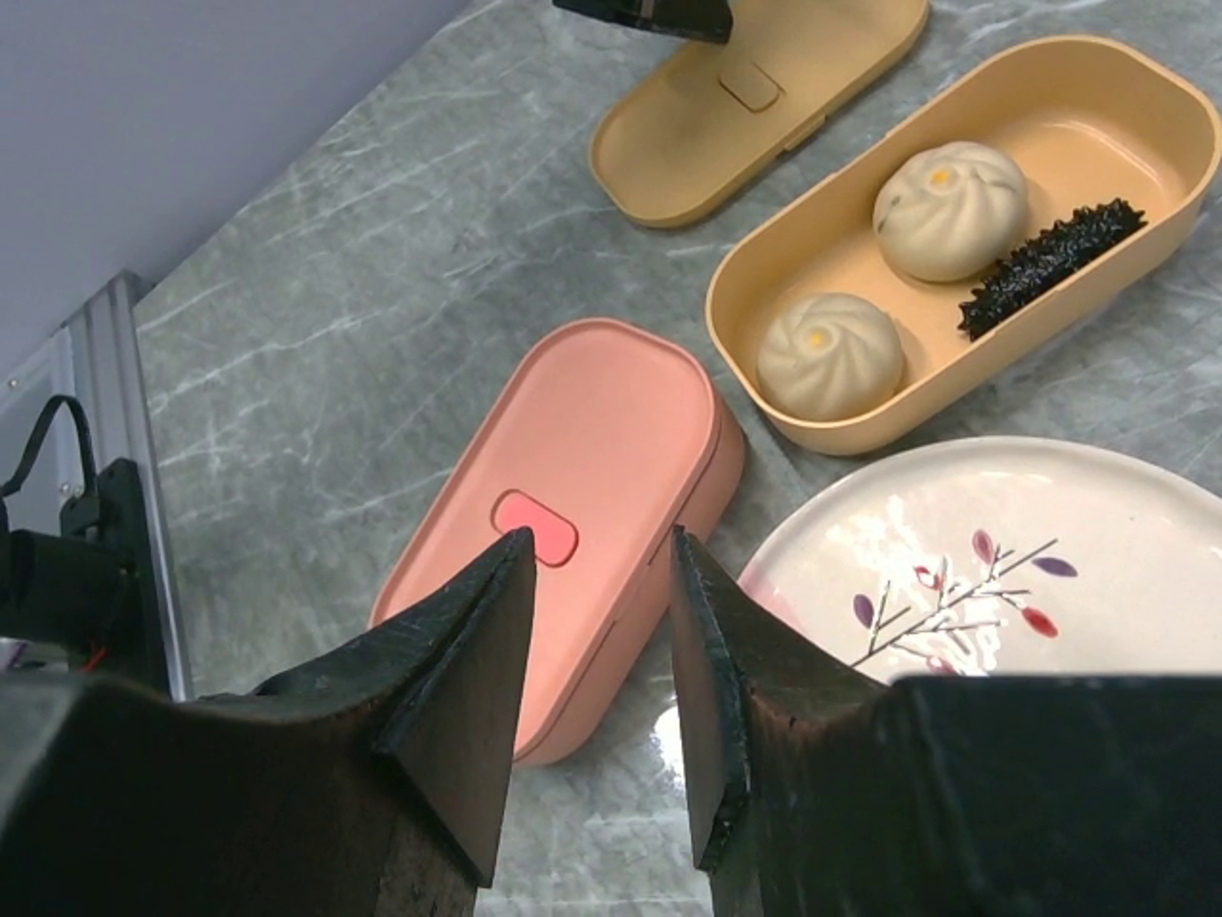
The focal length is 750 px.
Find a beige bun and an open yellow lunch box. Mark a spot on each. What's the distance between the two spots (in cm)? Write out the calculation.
Beige bun: at (949, 207), depth ≈ 29.3 cm
Open yellow lunch box: at (1089, 144), depth ≈ 31.0 cm
Gap across the image ≈ 7.4 cm
Depth gap = 31.0 − 29.3 = 1.7 cm
Total distance = √(gap across the image² + depth gap²) = √(7.4² + 1.7²) = 7.6 cm
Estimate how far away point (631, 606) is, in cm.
29.1
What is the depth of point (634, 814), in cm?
30.3
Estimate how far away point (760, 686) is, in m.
0.074
